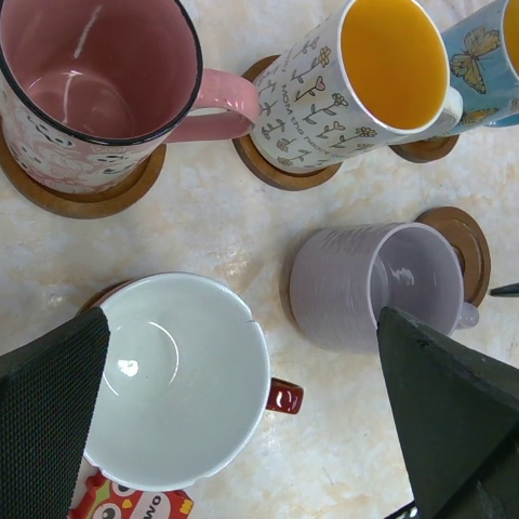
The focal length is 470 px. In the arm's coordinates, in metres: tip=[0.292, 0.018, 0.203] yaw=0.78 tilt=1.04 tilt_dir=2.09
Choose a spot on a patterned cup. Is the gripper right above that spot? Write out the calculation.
Patterned cup: at (328, 121)
Where the gripper would land: (137, 317)
Error right in the picture ~ 0.096 m
Error up in the picture ~ 0.117 m
Picture right, in the arm's axes = (cos(yaw), sin(yaw)) = (cos(0.78), sin(0.78)) = (0.711, 0.703)
Picture up, in the arm's axes = (-sin(yaw), cos(yaw)) = (-0.703, 0.711)
Move = error right * picture right + error up * picture up = 0.096 * (0.711, 0.703) + 0.117 * (-0.703, 0.711) = (-0.014, 0.151) m
New position = tip + move = (0.292, 0.018) + (-0.014, 0.151) = (0.278, 0.169) m
Length of the move = sqrt((-0.014)**2 + 0.151**2) = 0.152 m
Lined up (within 0.02 m)? 0.152 >= 0.02, so no
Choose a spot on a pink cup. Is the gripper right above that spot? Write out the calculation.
Pink cup: at (105, 81)
Where the gripper would land: (137, 317)
Error right in the picture ~ -0.026 m
Error up in the picture ~ 0.150 m
Picture right, in the arm's axes = (cos(yaw), sin(yaw)) = (cos(0.78), sin(0.78)) = (0.711, 0.703)
Picture up, in the arm's axes = (-sin(yaw), cos(yaw)) = (-0.703, 0.711)
Move = error right * picture right + error up * picture up = -0.026 * (0.711, 0.703) + 0.150 * (-0.703, 0.711) = (-0.124, 0.088) m
New position = tip + move = (0.292, 0.018) + (-0.124, 0.088) = (0.168, 0.106) m
Length of the move = sqrt((-0.124)**2 + 0.088**2) = 0.152 m
Lined up (within 0.02 m)? 0.152 >= 0.02, so no
